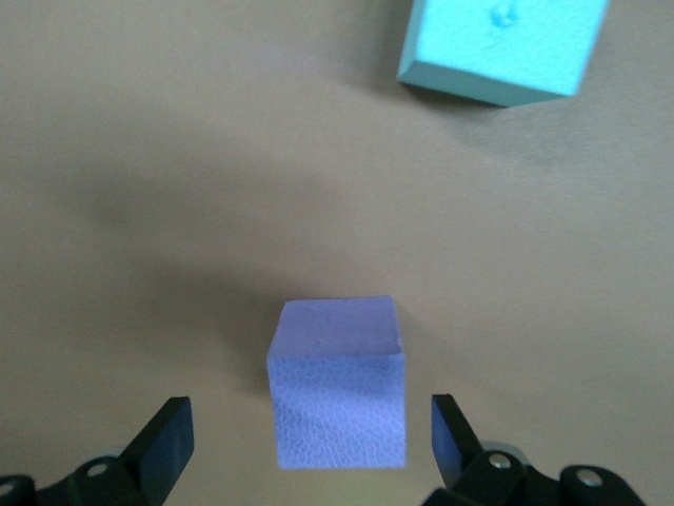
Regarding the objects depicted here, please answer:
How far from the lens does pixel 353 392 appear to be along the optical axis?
169mm

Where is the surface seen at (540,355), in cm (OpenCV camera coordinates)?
(11.6, 5.8, 23.3)

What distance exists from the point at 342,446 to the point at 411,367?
75 mm

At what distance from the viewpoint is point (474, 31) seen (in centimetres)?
13.6

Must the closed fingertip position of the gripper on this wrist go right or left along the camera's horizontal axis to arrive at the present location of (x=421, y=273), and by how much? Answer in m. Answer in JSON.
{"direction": "right", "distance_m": 0.056}

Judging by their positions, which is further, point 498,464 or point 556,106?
point 556,106

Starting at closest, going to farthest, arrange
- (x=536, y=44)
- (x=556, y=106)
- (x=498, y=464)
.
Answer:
1. (x=498, y=464)
2. (x=536, y=44)
3. (x=556, y=106)

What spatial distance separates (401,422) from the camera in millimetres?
173

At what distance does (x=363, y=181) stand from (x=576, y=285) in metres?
0.130

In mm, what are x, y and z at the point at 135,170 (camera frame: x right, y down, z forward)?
(-106, -44, 211)

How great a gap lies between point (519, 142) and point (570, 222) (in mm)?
51

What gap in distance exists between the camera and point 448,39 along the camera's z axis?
137 millimetres

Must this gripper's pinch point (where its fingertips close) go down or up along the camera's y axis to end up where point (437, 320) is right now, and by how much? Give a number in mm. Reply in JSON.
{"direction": "up", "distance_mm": 23}

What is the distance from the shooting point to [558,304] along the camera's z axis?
0.224m

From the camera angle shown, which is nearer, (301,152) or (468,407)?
(301,152)

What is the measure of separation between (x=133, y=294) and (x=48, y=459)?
13.5 centimetres

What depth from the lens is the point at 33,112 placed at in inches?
8.06

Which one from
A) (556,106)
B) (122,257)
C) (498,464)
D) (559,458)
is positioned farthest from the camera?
(559,458)

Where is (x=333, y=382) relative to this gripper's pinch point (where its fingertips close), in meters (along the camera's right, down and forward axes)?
(0.008, -0.007, 0.005)

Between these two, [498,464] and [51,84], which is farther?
[51,84]

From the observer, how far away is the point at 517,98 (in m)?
0.168

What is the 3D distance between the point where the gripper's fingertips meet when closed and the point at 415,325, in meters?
0.088

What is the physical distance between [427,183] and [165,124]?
136mm

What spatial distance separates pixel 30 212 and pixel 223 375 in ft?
0.456

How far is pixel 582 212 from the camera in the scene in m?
0.211

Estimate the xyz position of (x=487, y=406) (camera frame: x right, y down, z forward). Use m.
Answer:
(0.089, 0.091, 0.243)

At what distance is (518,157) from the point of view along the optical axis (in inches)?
8.03
